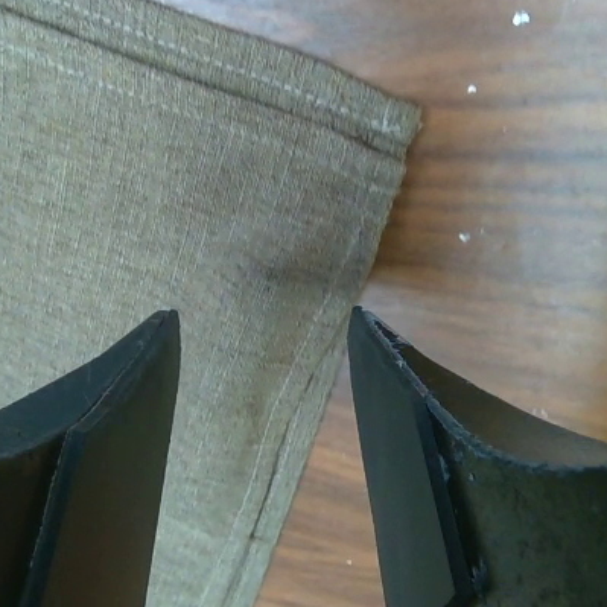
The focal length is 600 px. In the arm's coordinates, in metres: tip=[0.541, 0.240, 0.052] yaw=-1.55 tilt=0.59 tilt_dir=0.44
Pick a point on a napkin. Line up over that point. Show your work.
Napkin: pixel (43, 228)
Where the gripper would land: (288, 281)
Error right in the image ≈ -0.080 m
Error up in the image ≈ 0.010 m
Image right, in the arm's axes = (cos(yaw), sin(yaw)) = (cos(-1.55), sin(-1.55)) = (0.021, -1.000)
Image up, in the arm's axes = (-sin(yaw), cos(yaw)) = (1.000, 0.021)
Move = error right × image right + error up × image up = -0.080 × (0.021, -1.000) + 0.010 × (1.000, 0.021) = (0.008, 0.080) m
Target = tip + move = (0.541, 0.240) + (0.008, 0.080) = (0.549, 0.320) m
Distance to move = √(0.008² + 0.080²) = 0.080 m
Lined up to begin with (within 0.02 m)? 0.080 ≥ 0.02, so no
